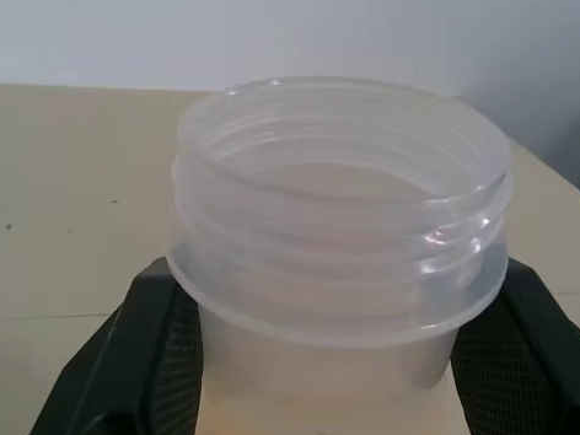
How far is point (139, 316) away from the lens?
68 millimetres

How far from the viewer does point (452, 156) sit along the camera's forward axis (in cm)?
8.3

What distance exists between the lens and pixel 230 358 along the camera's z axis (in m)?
0.072

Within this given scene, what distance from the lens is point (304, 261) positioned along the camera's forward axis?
0.063 metres

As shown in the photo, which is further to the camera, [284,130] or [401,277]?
[284,130]

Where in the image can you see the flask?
[334, 294]

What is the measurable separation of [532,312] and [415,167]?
31mm

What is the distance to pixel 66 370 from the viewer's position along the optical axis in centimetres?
6.1

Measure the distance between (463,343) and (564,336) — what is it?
17 millimetres

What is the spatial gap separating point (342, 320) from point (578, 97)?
0.893 metres

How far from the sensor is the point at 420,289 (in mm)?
65

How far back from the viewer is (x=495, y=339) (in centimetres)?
7.0

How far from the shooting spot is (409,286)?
0.211 ft

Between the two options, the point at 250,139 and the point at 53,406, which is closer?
the point at 53,406

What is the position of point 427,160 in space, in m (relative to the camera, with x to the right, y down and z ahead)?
(0.024, -0.010, 0.085)

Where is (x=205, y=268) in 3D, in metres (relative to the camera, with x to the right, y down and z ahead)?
(-0.012, 0.007, 0.069)

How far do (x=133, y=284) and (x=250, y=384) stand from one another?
0.024 meters
